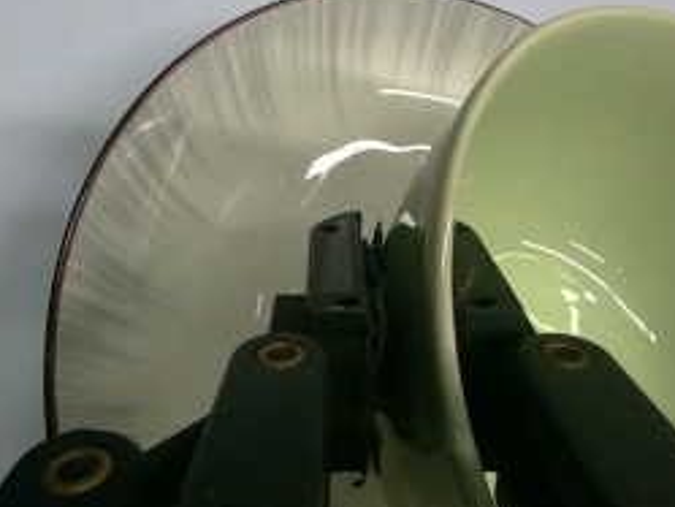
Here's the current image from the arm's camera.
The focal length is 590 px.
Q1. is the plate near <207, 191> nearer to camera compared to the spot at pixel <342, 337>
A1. nope

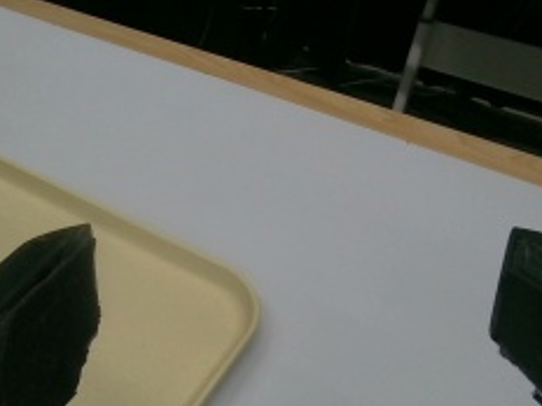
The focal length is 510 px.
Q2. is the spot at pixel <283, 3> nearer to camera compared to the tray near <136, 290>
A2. nope

